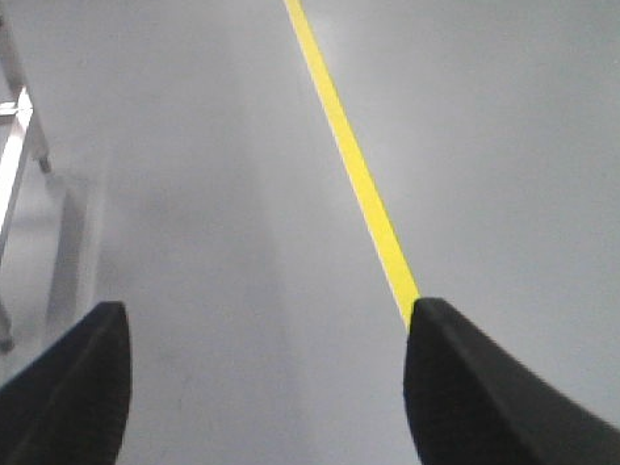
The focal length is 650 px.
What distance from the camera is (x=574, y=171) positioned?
1734 mm

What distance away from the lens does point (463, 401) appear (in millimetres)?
98

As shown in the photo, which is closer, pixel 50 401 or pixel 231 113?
pixel 50 401

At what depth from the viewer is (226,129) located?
1856 mm

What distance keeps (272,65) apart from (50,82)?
726mm

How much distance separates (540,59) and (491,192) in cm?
73.3

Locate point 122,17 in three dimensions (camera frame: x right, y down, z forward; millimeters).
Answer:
(-707, -812, 2368)

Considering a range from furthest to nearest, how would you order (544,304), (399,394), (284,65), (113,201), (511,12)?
(511,12), (284,65), (113,201), (544,304), (399,394)

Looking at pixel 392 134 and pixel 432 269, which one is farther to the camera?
pixel 392 134

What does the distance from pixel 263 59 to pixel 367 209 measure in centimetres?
80.7

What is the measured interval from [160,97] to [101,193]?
46.2cm

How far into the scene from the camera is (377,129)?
1.86 meters

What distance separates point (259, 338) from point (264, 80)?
100.2cm

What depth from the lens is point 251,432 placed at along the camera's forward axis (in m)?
1.19

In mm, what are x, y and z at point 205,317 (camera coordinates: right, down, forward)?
(-219, 177, 1366)

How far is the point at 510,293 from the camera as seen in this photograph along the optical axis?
1430 mm

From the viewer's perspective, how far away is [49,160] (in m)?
1.71

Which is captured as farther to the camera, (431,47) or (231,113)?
(431,47)

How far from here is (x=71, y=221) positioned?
157.0cm

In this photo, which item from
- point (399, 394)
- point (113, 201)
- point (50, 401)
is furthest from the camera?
point (113, 201)

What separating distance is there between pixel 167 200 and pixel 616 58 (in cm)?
154.5

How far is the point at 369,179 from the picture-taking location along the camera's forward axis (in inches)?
66.78

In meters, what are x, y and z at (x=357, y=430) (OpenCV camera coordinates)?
(0.084, 0.350, 1.196)
